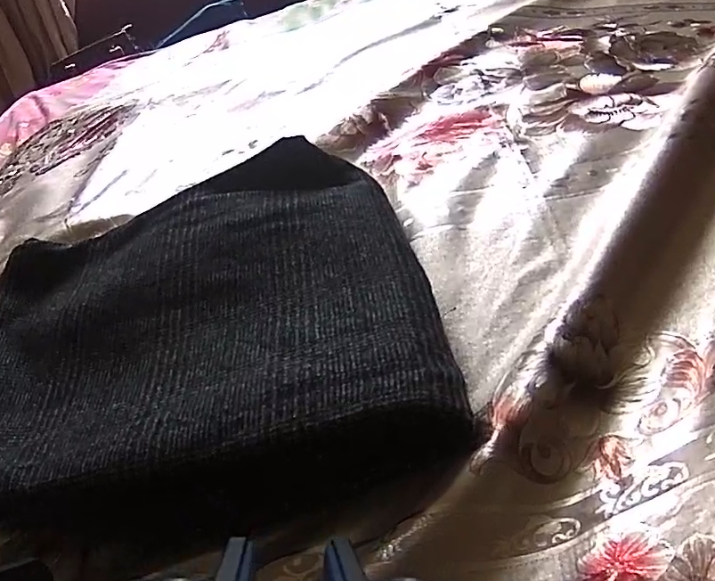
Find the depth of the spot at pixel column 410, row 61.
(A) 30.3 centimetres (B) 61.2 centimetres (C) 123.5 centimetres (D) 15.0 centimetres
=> (B)
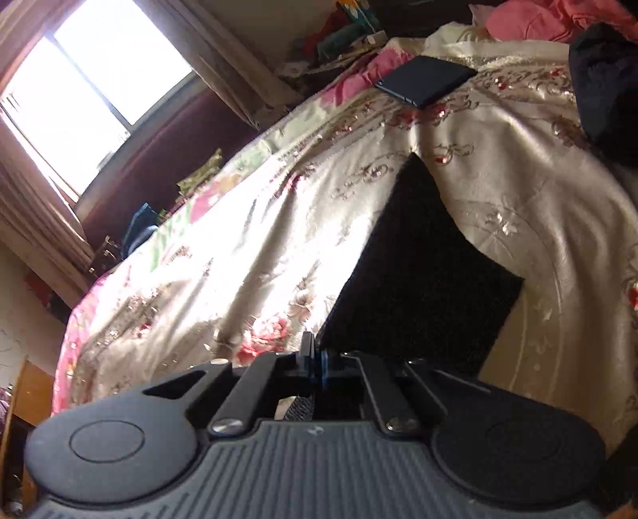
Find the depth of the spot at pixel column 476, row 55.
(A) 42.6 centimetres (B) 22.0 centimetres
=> (A)
